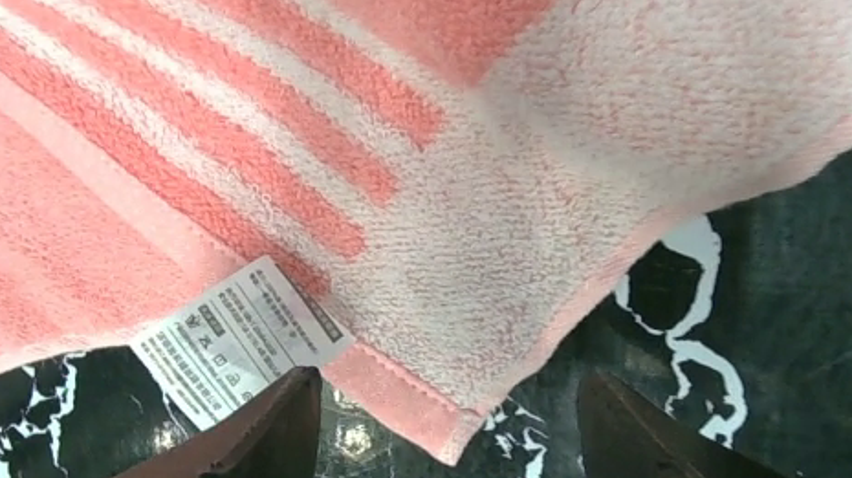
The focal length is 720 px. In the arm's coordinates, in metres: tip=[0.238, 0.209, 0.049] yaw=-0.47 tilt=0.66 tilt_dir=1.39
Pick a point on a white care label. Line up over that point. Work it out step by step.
White care label: pixel (251, 330)
Where the gripper would land: (479, 336)
Error right in the image ≈ -0.061 m
Error up in the image ≈ -0.001 m
Image right, in the arm's axes = (cos(yaw), sin(yaw)) = (cos(-0.47), sin(-0.47)) = (0.892, -0.453)
Image up, in the arm's axes = (-sin(yaw), cos(yaw)) = (0.453, 0.892)
Move = error right × image right + error up × image up = -0.061 × (0.892, -0.453) + (-0.001) × (0.453, 0.892) = (-0.055, 0.027) m
New position = tip + move = (0.238, 0.209) + (-0.055, 0.027) = (0.183, 0.236) m
Length of the move = √((-0.055)² + 0.027²) = 0.061 m
Lined up already (within 0.02 m)? 0.061 ≥ 0.02, so no
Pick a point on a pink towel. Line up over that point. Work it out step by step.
Pink towel: pixel (435, 76)
Where the gripper would land: (479, 336)
Error right in the image ≈ -0.009 m
Error up in the image ≈ 0.064 m
Image right, in the arm's axes = (cos(yaw), sin(yaw)) = (cos(-0.47), sin(-0.47)) = (0.892, -0.453)
Image up, in the arm's axes = (-sin(yaw), cos(yaw)) = (0.453, 0.892)
Move = error right × image right + error up × image up = -0.009 × (0.892, -0.453) + 0.064 × (0.453, 0.892) = (0.021, 0.061) m
New position = tip + move = (0.238, 0.209) + (0.021, 0.061) = (0.259, 0.270) m
Length of the move = √(0.021² + 0.061²) = 0.065 m
Lined up already (within 0.02 m)? 0.065 ≥ 0.02, so no
